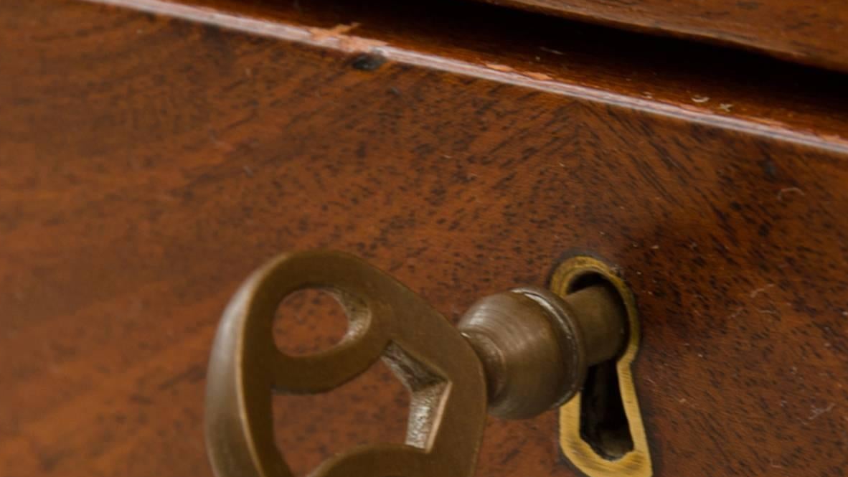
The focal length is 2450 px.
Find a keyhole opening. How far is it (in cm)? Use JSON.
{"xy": [605, 392], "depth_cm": 22.4}
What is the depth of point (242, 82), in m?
0.223
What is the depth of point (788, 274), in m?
0.206
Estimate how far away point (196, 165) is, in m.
0.230
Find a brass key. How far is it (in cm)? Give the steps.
Pixel: (438, 385)
Edges: (217, 475), (623, 305)
Size in the image = √((623 − 217)² + (475 − 305)²) = 440 px
Physical size ≈ 3.5 cm
Depth = focal length × physical size / size in the image = 2450 × 3.5 / 440 = 19.5 cm
